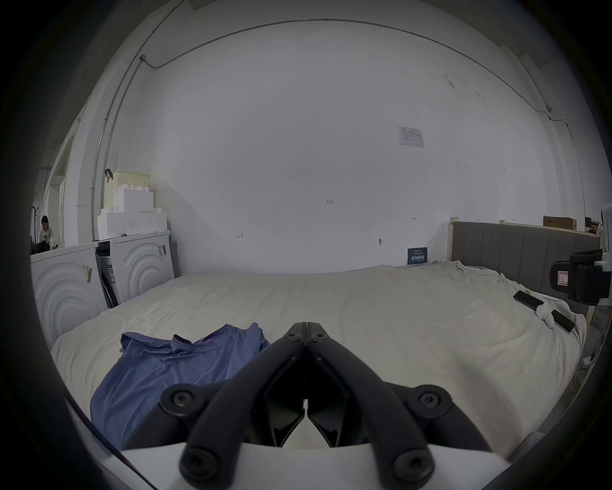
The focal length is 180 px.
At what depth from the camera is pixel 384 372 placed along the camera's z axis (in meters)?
0.32

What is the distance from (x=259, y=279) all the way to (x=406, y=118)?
1.59 meters

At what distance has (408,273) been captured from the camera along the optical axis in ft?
3.08

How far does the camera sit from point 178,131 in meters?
1.15

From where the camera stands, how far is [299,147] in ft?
3.71

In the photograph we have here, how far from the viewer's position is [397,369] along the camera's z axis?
31.3 cm

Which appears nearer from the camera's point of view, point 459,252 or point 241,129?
point 459,252

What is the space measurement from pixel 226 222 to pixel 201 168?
50.0cm

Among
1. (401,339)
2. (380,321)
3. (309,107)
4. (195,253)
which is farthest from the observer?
(195,253)

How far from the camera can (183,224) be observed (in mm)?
1252

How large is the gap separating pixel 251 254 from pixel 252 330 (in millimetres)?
850

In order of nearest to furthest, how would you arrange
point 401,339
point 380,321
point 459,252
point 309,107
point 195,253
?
point 401,339, point 380,321, point 459,252, point 309,107, point 195,253

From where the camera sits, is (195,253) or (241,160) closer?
(241,160)

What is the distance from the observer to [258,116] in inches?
43.61

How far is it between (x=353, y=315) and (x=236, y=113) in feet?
5.13

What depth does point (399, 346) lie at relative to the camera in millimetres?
390

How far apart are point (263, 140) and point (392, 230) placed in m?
1.12

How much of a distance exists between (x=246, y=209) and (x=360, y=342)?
42.94 inches

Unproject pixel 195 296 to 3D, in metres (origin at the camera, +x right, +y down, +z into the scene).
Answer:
(-0.546, 0.248, 0.759)

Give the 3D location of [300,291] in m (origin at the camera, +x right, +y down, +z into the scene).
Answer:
(-0.031, 0.217, 0.838)

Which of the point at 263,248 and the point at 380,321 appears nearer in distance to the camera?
the point at 380,321

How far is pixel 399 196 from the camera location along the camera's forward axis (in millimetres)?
1133

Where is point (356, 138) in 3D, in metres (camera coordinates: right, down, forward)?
(0.350, -0.749, 1.098)
